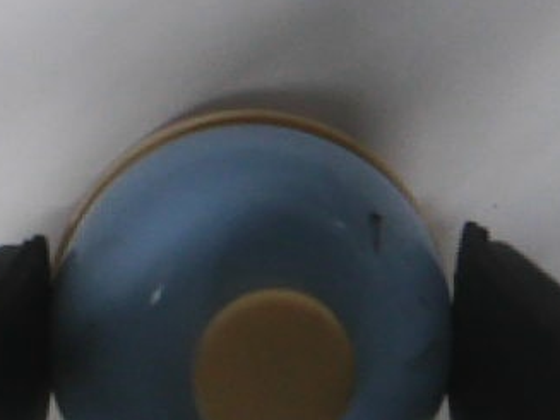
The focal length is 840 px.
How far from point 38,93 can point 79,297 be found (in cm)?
4.6

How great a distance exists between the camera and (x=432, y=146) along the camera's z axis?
153 mm

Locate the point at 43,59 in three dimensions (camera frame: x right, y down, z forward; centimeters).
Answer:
(-4.2, -2.7, 14.6)

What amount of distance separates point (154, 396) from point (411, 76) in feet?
0.246

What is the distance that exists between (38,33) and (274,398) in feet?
0.259

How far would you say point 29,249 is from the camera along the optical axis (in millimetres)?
118

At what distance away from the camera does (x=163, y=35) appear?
148 millimetres

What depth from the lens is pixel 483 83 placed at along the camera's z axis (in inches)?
6.06

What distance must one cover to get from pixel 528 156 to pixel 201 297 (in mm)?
74

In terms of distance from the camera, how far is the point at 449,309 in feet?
0.408

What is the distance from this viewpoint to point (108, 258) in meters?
0.116

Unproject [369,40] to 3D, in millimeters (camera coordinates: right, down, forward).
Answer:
(16, -31, 152)

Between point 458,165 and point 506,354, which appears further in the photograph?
point 458,165

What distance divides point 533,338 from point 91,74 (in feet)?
0.287

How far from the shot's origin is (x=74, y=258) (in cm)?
12.0

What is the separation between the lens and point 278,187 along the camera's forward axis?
0.391ft

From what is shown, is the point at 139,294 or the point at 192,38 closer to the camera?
the point at 139,294

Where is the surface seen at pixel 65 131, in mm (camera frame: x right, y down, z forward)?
(-38, -14, 147)

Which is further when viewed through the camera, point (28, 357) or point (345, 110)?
point (345, 110)

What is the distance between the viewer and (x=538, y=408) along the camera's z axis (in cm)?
9.9
